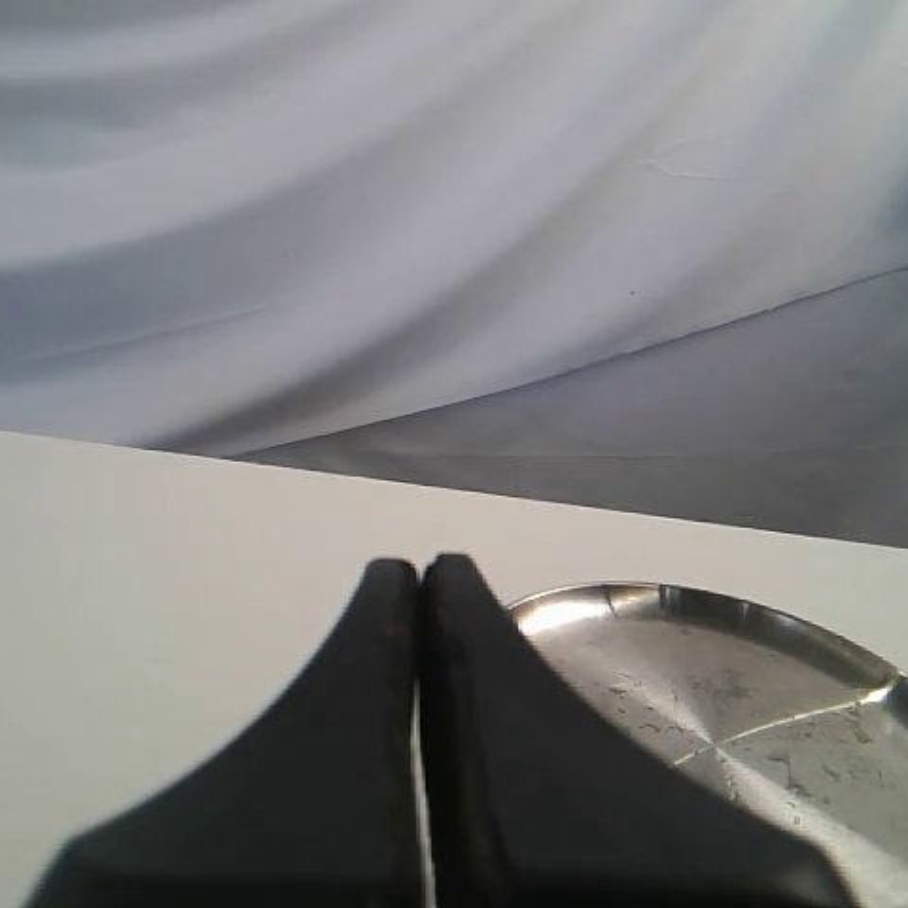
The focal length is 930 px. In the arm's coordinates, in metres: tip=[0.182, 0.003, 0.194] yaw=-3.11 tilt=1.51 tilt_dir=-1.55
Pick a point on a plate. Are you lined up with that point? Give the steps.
Plate: at (795, 727)
Going straight down, the gripper lands: below the picture
Gap right in the picture: about 0.224 m
Gap up in the picture: about 0.278 m
Picture right, in the arm's axes = (cos(yaw), sin(yaw)) = (cos(-3.11), sin(-3.11)) = (-1.000, -0.032)
Picture up, in the arm's axes = (-sin(yaw), cos(yaw)) = (0.032, -1.000)
Move = gap right * picture right + gap up * picture up = 0.224 * (-1.000, -0.032) + 0.278 * (0.032, -1.000) = (-0.215, -0.285) m
Target = tip + move = (0.182, 0.003) + (-0.215, -0.285) = (-0.033, -0.282) m
Length of the move = sqrt((-0.215)^2 + (-0.285)^2) = 0.357 m
Lined up (within 0.02 m)? 0.357 >= 0.02, so no
